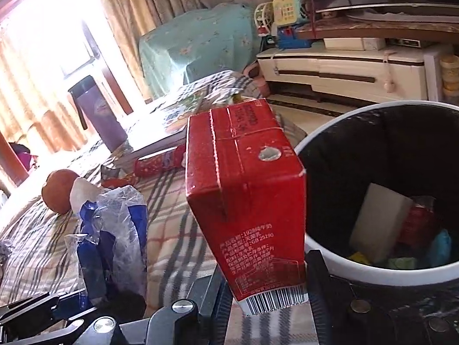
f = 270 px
Q: Compute the real length of the milk carton. Report lengths in millimeters.
A: Estimated 73 mm.
Q: Can the hand, opened 15 mm, get around the milk carton? Answer yes or no.
A: No.
Q: depth of the milk carton
Report lengths in millimeters.
A: The camera is 68 mm from the milk carton.
